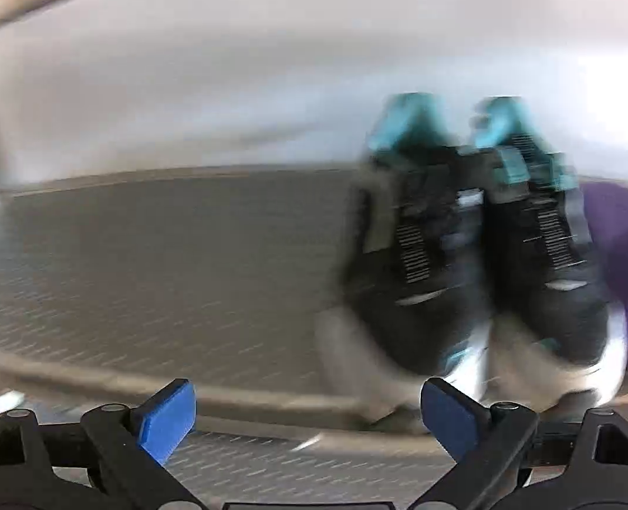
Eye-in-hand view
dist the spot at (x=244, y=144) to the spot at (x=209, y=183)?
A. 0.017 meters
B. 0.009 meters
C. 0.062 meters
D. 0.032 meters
C
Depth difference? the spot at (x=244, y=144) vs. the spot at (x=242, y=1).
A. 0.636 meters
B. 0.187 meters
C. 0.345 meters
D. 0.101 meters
D
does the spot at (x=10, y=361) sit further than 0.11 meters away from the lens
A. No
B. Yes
B
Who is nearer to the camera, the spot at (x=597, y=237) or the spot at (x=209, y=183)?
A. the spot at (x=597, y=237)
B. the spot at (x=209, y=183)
A
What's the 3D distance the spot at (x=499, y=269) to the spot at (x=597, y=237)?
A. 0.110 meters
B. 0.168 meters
A
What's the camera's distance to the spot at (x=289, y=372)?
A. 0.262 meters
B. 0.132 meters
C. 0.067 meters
A
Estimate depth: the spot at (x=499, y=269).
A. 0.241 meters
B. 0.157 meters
A
